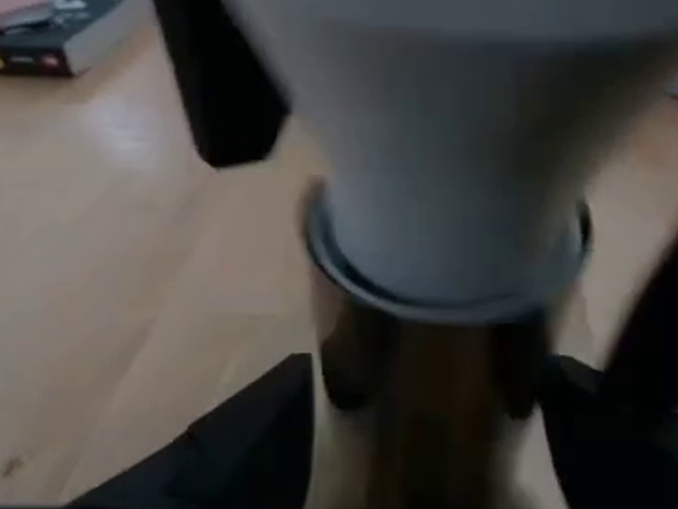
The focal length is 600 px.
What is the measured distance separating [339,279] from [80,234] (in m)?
0.183

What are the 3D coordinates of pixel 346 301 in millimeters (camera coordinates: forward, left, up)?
(75, -1, -6)

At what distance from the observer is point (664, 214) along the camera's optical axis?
0.228m

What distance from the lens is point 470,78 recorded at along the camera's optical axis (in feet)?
0.158

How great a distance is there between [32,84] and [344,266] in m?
0.329

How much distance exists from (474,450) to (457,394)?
0.050ft

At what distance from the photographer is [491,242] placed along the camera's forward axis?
0.214 ft

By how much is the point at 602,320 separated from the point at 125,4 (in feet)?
1.136

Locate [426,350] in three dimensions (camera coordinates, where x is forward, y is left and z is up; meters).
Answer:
(0.075, -0.011, -0.012)

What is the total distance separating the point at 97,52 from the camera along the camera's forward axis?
1.161ft

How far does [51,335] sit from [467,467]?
0.477ft

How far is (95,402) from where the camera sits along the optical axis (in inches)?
6.62

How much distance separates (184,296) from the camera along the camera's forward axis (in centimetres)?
20.1

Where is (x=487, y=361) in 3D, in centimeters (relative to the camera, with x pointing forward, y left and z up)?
(7.7, -1.9, -1.4)

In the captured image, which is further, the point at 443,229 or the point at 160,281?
the point at 160,281

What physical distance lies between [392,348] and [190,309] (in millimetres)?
131

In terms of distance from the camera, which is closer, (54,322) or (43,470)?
(43,470)

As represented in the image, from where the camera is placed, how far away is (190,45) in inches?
3.42

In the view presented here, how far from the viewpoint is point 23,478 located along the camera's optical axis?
0.151 m

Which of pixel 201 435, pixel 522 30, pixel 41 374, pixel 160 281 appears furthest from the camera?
pixel 160 281

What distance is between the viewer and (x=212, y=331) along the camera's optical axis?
0.187 meters

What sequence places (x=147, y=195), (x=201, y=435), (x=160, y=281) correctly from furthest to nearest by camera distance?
(x=147, y=195)
(x=160, y=281)
(x=201, y=435)

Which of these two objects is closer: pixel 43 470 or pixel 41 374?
pixel 43 470
